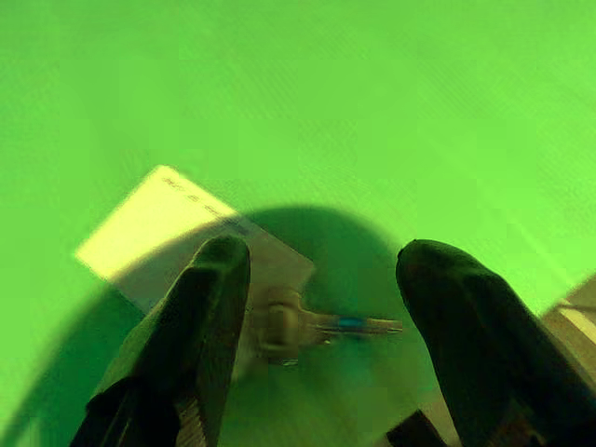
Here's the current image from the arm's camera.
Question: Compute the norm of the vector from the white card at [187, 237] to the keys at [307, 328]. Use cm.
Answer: 5.3

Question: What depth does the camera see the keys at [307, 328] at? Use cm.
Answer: 11.7

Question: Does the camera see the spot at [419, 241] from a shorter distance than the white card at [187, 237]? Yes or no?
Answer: yes

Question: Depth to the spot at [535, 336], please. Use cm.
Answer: 6.1

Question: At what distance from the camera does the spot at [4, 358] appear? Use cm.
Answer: 11.7

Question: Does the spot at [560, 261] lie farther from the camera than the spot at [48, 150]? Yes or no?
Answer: no

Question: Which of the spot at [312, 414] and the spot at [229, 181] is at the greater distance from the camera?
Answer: spot at [229, 181]

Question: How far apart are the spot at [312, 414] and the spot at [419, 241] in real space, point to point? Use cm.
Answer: 6.0

